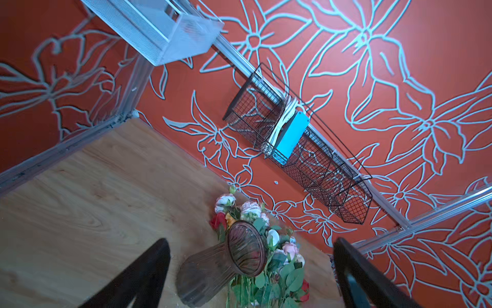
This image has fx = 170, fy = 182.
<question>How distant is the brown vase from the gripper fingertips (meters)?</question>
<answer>My estimate: 0.327m.</answer>
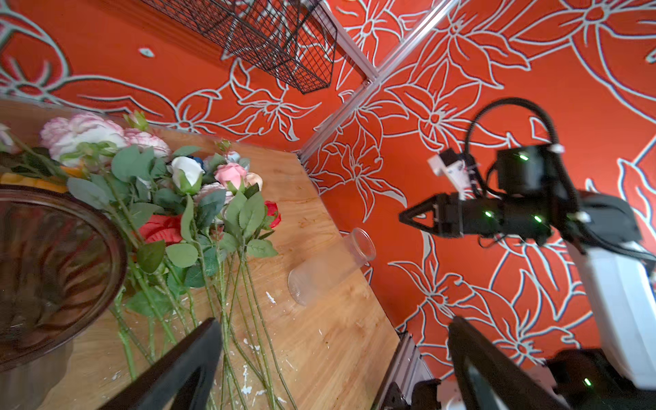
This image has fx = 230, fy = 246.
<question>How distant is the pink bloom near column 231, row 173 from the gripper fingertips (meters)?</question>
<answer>My estimate: 0.406m.</answer>
